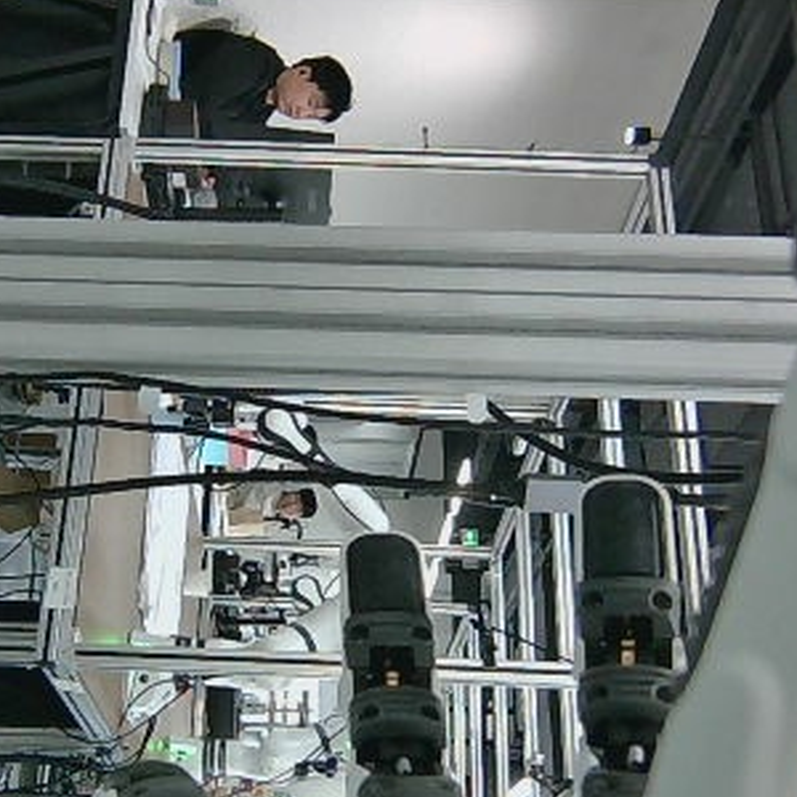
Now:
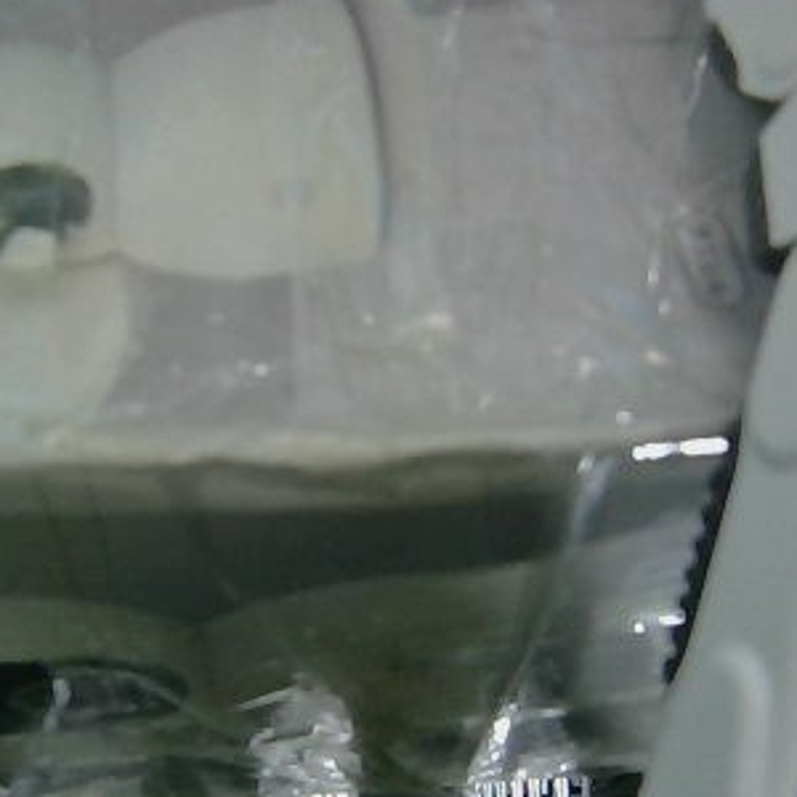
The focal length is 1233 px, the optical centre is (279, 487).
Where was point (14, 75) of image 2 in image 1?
out of view
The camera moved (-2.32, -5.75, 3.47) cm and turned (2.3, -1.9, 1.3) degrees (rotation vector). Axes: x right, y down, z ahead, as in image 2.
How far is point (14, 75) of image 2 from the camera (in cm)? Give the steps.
Match in image 1: out of view, so can't triangulate
Depth by eye ≈ 18.2 cm
